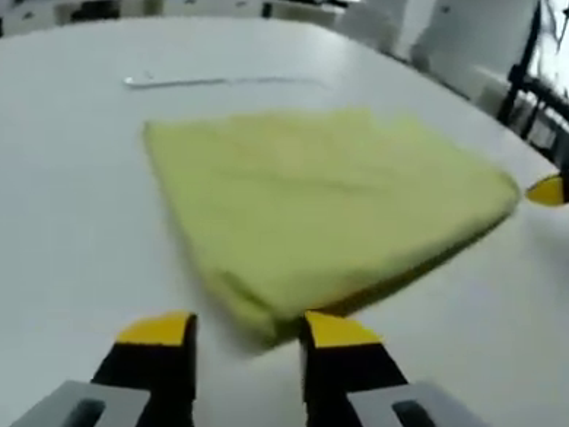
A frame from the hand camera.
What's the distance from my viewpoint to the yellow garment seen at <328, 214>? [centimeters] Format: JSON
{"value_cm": 21.4}

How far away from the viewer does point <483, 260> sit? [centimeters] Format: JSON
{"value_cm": 21.5}

